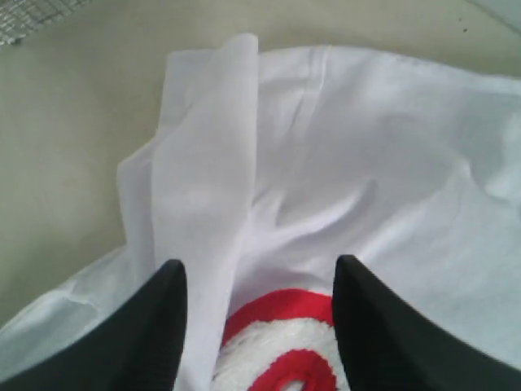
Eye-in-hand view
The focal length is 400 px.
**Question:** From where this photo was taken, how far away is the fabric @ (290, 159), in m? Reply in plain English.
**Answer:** Maybe 0.193 metres.

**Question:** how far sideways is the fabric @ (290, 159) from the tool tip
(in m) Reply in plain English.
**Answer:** 0.015 metres to the right, more or less.

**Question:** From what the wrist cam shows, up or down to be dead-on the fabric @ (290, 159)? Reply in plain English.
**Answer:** Go up to aim at the fabric @ (290, 159).

